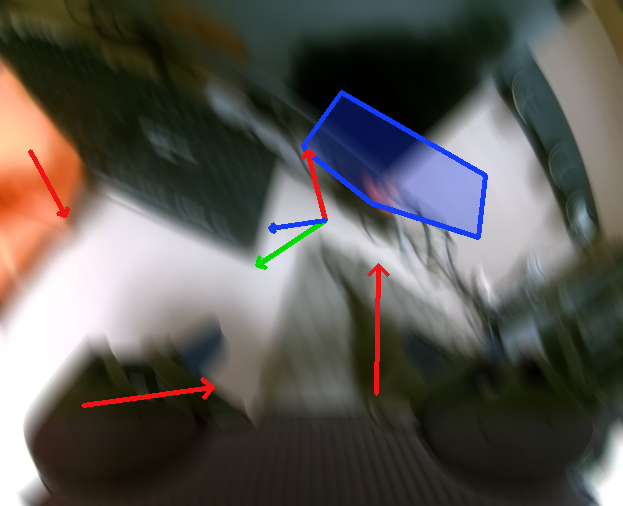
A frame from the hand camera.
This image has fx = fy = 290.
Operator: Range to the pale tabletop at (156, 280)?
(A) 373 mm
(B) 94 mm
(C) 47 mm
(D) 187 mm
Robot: D
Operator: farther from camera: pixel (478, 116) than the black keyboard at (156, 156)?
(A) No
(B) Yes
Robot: B
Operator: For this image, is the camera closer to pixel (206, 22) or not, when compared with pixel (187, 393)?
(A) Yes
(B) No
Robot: B
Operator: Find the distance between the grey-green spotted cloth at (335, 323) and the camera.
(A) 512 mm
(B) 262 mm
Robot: B
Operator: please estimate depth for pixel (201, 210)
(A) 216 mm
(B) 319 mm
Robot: A
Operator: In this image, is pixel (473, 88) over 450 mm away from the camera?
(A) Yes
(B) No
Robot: B
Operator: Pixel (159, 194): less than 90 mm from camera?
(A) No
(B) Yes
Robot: A
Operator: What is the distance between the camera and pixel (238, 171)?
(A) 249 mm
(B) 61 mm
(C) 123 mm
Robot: A
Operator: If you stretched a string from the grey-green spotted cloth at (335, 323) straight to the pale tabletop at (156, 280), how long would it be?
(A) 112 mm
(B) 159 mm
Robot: B
